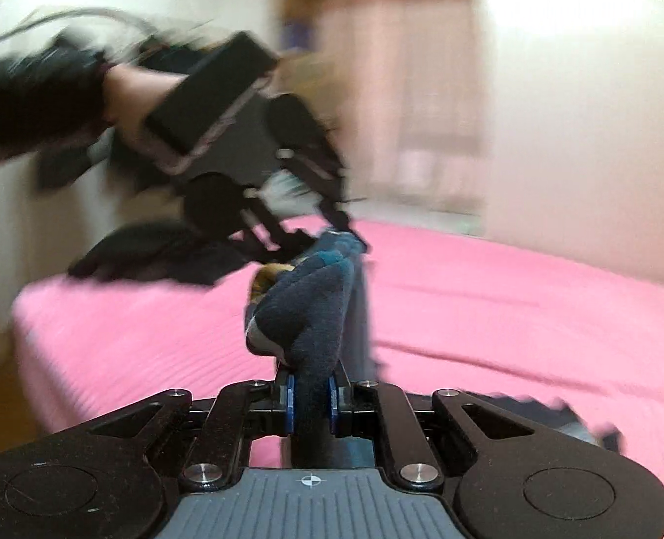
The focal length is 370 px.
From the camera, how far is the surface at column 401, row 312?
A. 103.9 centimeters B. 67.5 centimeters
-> B
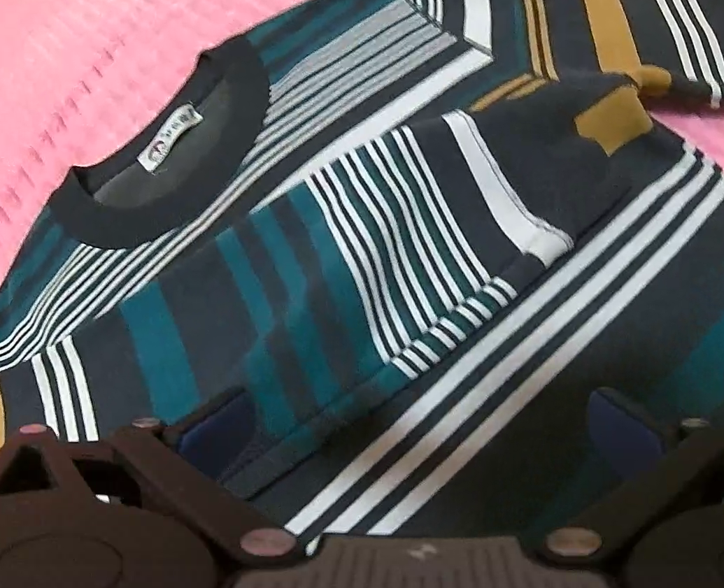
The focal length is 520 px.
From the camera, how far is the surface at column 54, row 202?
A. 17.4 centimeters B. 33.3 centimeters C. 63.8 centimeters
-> B
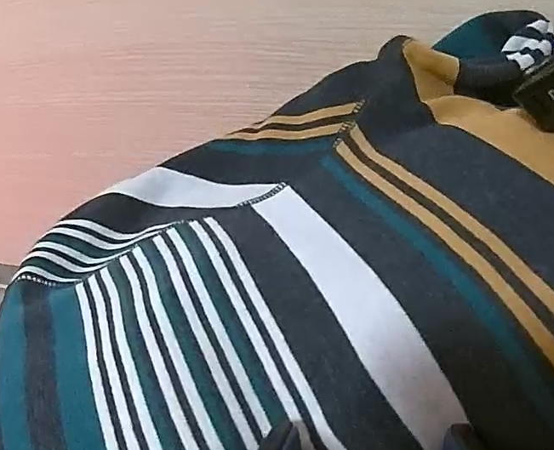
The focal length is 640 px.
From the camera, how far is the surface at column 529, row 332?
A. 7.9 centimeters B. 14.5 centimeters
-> B
